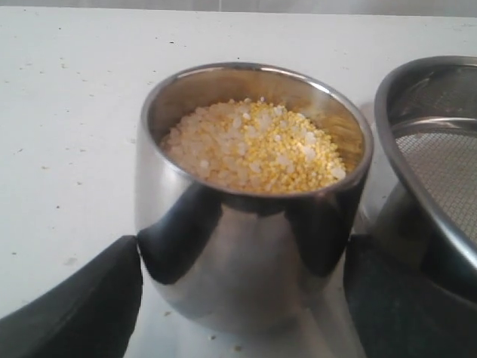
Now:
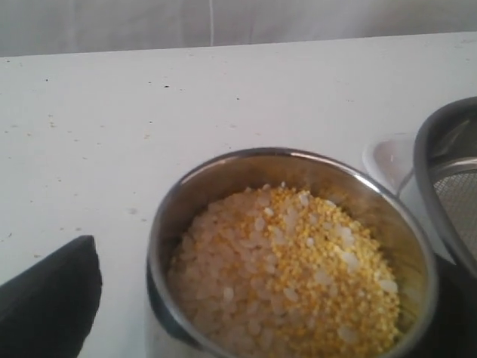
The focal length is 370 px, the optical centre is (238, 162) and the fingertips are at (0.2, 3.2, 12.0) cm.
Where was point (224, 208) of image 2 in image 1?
[209, 112]
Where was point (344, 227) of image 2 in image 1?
[309, 132]
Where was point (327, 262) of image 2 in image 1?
[289, 152]
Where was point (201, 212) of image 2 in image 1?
[189, 113]
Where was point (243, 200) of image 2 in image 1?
[226, 107]
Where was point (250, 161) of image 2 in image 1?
[235, 76]
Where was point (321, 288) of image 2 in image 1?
[281, 166]
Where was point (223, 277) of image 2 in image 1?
[202, 155]
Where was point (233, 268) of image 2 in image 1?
[210, 149]
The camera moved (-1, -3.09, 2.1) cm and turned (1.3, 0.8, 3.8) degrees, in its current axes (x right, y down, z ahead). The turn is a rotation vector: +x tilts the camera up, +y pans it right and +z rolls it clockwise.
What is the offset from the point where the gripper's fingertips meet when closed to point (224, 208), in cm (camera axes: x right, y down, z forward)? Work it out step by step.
In image 1: (209, 112)
Lens distortion: small
With the camera's turn undone = (209, 112) rotated by (-1.3, -0.8, -3.8) degrees = (201, 123)
Parallax in y = 123 - 208 = -85 px
Pixels from centre = 123 - 162 = -39 px
Depth = (focal length * move down - pixels from centre * move ahead) / parallax = (370 * (-3.09) - (-39) * 2.1) / (-85) = (-1143.3 - (-81.9)) / (-85) = -1061.4 / (-85) = 12.5 cm
Right of the camera = (x - centre x) * depth / focal length = (224 - 238) * 12.5 / 370 = -0.5 cm
Down from the camera = (y - centre y) * depth / focal length = (208 - 162) * 12.5 / 370 = 1.6 cm
Offset = (right, down, depth) - fingertips = (-0.5, 1.6, 12.5) - (0.2, 3.2, 12.0) = (-0.7, -1.6, 0.5) cm
Between the fingers? maybe
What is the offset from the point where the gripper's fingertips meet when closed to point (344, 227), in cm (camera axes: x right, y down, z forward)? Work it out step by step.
In image 1: (309, 132)
Lens distortion: small
With the camera's turn undone = (309, 132) rotated by (-1.3, -0.8, -3.8) degrees = (302, 136)
Parallax in y = 136 - 227 = -91 px
Pixels from centre = 136 - 162 = -26 px
Depth = (focal length * move down - pixels from centre * move ahead) / parallax = (370 * (-3.09) - (-26) * 2.1) / (-91) = (-1143.3 - (-54.6)) / (-91) = -1088.7 / (-91) = 12.0 cm
Right of the camera = (x - centre x) * depth / focal length = (344 - 238) * 12.0 / 370 = 3.4 cm
Down from the camera = (y - centre y) * depth / focal length = (227 - 162) * 12.0 / 370 = 2.1 cm
Offset = (right, down, depth) - fingertips = (3.4, 2.1, 12.0) - (0.2, 3.2, 12.0) = (3.2, -1.1, 0.0) cm
Between the fingers? maybe
